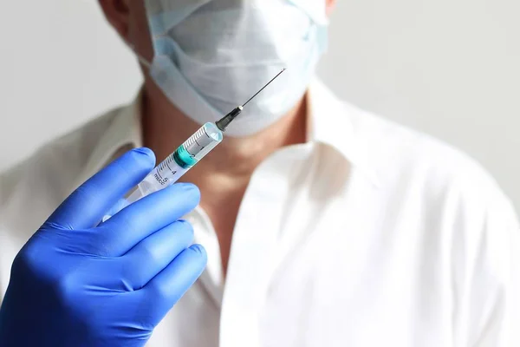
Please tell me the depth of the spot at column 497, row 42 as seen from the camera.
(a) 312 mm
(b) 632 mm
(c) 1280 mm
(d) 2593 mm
(b) 632 mm
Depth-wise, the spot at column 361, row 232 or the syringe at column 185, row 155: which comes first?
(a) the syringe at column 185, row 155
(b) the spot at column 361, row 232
(a) the syringe at column 185, row 155
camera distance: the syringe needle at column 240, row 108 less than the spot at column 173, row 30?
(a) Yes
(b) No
(a) Yes
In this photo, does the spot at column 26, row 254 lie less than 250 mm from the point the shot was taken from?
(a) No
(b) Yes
(a) No
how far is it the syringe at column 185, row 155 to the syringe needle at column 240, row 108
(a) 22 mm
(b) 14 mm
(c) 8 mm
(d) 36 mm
(d) 36 mm
